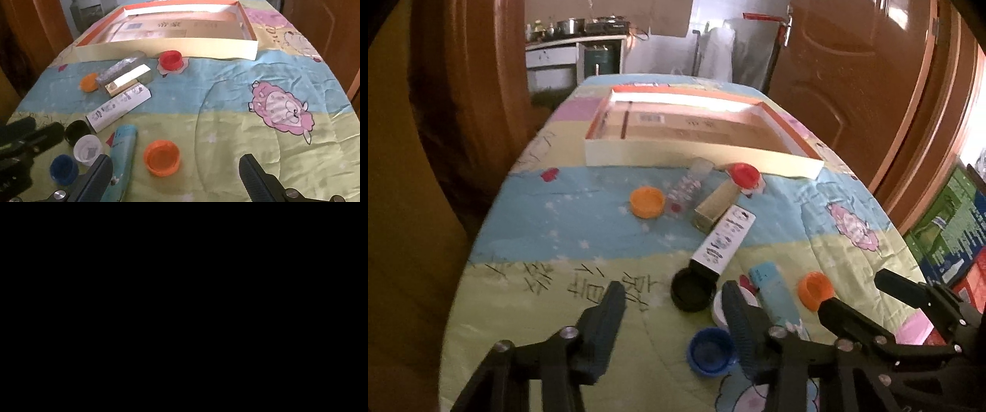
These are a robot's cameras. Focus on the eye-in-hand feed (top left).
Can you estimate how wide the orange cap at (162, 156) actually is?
0.031 metres
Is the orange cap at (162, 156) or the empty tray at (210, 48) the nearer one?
the orange cap
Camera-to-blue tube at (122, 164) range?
0.141 metres
